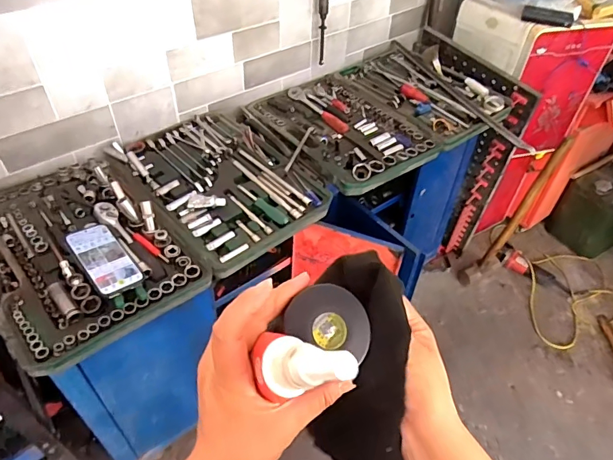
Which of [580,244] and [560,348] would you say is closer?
[560,348]

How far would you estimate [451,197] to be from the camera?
1.579 m

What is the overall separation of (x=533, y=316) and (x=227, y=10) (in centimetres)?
151.7

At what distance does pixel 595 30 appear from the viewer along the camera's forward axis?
4.432 feet

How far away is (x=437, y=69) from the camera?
1413mm

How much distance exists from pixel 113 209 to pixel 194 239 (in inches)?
7.00

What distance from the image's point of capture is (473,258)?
6.068ft

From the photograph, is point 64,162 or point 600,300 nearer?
point 64,162

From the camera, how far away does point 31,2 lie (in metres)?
0.784

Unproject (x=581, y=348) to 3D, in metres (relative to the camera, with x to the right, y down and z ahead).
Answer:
(0.993, 0.428, 1.571)

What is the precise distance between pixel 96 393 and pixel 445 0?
66.54 inches

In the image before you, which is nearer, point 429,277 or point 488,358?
point 488,358

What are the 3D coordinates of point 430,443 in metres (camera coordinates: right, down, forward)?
(0.090, 0.154, 0.314)

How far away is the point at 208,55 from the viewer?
3.499 ft

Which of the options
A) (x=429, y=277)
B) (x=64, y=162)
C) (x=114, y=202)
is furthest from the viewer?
(x=429, y=277)

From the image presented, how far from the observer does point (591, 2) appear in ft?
5.508

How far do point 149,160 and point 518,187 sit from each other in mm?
1549

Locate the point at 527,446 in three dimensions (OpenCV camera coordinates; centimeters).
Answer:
(68.5, 67.1, 134.8)

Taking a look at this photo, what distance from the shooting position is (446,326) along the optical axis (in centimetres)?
169.4

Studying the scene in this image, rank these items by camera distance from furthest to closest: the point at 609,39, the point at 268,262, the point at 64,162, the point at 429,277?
the point at 429,277
the point at 609,39
the point at 268,262
the point at 64,162

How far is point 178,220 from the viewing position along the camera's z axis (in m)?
0.884

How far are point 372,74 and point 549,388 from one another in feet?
3.960

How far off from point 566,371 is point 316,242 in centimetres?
108.5
